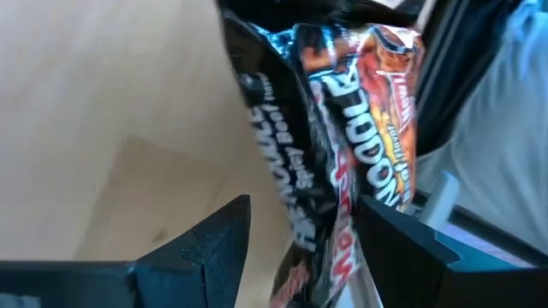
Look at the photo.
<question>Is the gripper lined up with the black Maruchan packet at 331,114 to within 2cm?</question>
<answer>no</answer>
